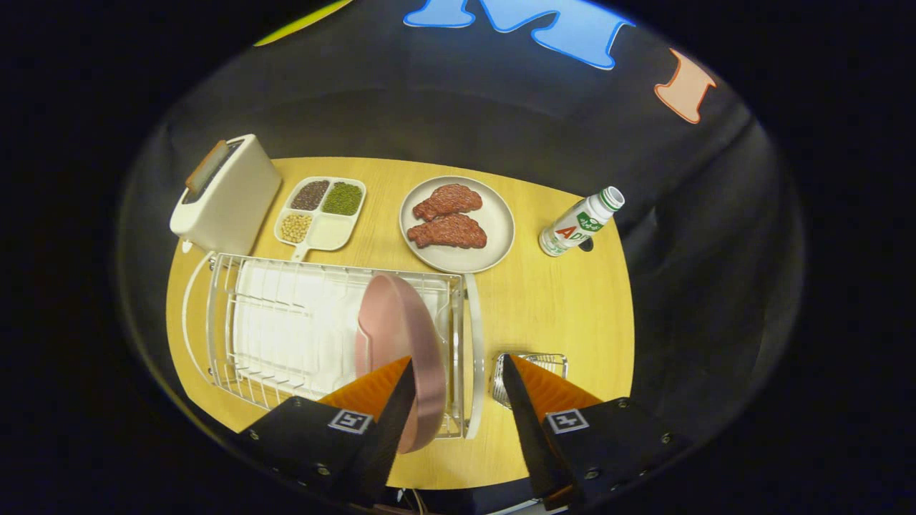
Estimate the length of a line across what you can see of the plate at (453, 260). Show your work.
Physical span ≈ 20.1 cm
Edge pixels: (400, 224), (514, 224)
Span in the image = 514 - 400 = 114 px
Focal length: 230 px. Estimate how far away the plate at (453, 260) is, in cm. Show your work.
Distance = focal length · physical span / span in the image = 230 · 20.1 / 114 = 40.6 cm
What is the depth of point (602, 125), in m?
0.325
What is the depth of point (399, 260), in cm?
36.1
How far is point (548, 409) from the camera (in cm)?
7.9
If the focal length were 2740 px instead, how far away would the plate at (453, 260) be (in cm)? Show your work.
Distance = focal length · physical span / span in the image = 2740 · 20.1 / 114 = 483.1 cm
